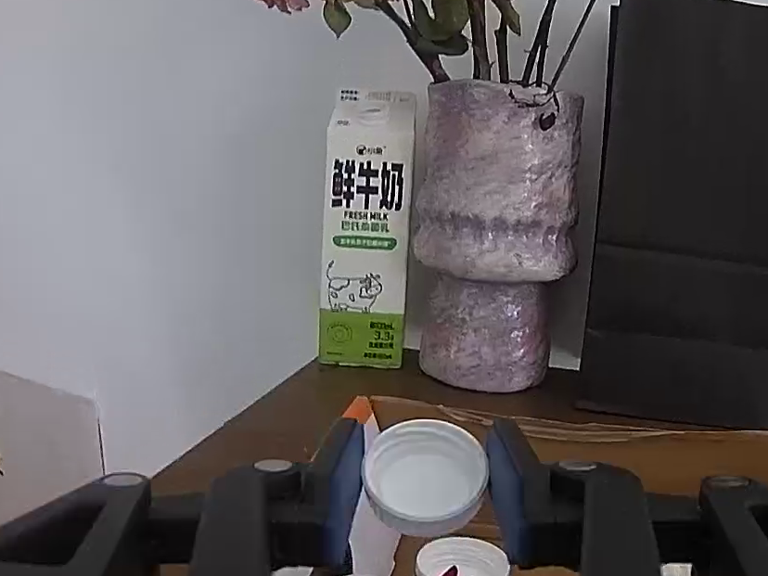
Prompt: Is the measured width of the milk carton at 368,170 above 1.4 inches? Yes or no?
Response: Yes.

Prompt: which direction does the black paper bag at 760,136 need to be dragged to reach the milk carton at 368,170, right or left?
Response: left

